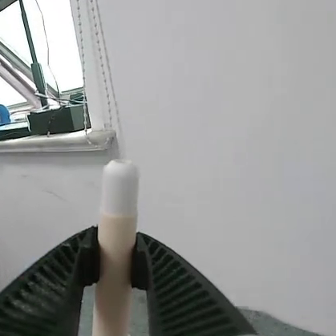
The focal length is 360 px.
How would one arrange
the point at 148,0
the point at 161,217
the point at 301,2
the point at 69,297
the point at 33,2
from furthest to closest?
the point at 33,2 → the point at 161,217 → the point at 148,0 → the point at 301,2 → the point at 69,297

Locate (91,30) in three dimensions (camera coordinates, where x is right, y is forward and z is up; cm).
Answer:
(-12.9, 60.7, 23.3)

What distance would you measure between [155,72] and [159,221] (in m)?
0.272

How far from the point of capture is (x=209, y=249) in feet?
2.012

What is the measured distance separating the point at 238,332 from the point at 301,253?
1.522 feet

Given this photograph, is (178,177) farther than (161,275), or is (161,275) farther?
(178,177)

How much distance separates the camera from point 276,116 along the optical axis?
46.9cm

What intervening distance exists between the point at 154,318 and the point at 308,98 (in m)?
0.405

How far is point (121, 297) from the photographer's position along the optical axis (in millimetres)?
126

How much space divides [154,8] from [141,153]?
23.9 cm

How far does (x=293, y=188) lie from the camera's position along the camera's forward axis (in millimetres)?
490

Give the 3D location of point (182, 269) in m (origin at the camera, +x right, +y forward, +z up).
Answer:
(0.004, 0.103, -0.029)

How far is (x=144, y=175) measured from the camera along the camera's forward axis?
65.6 centimetres

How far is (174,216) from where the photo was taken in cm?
64.3

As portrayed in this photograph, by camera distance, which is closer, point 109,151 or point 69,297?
point 69,297

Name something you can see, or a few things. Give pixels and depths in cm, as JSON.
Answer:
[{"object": "cream-white pen", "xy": [119, 193], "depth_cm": 12.0}]

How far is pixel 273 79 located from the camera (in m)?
0.455

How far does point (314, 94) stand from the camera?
433 mm
